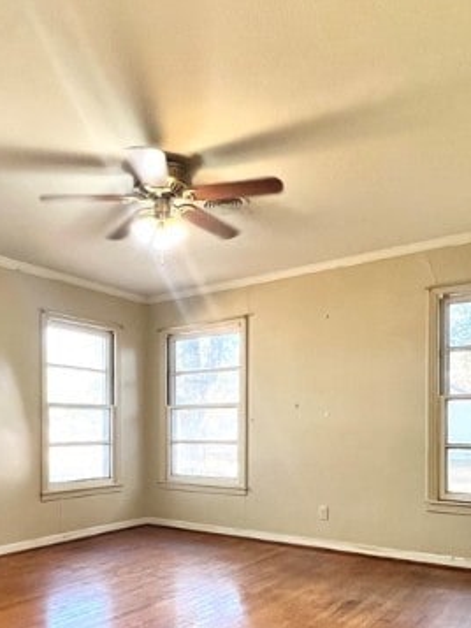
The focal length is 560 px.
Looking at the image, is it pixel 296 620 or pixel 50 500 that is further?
pixel 50 500

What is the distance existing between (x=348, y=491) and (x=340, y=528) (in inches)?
14.1

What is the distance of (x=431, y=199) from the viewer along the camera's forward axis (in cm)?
434

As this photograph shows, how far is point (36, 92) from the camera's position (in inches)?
106

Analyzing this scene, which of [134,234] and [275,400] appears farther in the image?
[275,400]

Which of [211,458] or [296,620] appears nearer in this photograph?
[296,620]

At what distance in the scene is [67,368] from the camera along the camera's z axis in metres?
5.55

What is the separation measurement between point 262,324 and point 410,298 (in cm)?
139

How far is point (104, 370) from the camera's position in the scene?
6024 millimetres

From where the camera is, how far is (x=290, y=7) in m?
2.39

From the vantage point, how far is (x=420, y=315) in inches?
201

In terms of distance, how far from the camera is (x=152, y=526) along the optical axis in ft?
19.6

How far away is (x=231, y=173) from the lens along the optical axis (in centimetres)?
363

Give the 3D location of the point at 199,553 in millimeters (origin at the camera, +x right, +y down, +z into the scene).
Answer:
(-324, 2211, 4803)

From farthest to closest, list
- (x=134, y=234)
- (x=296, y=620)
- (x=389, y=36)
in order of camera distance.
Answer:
(x=134, y=234), (x=296, y=620), (x=389, y=36)

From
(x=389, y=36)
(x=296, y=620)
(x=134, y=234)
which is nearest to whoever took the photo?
(x=389, y=36)

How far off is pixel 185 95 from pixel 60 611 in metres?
2.99

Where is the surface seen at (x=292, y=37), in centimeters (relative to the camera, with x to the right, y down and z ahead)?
(19, -104, 255)

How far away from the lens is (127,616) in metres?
3.10

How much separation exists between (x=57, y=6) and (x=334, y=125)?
5.02ft

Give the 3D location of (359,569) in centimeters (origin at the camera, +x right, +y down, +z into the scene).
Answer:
(101, 211, 444)

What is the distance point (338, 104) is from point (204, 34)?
843 mm

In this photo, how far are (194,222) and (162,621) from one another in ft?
8.09
